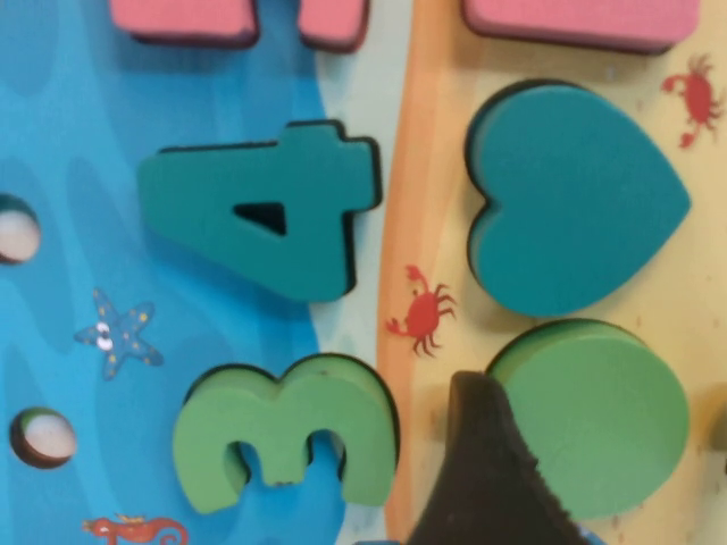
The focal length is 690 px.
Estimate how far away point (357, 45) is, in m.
0.109
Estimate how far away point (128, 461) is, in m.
0.127
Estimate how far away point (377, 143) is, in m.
0.114
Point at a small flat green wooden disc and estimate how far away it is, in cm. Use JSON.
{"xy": [595, 413], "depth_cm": 11.6}
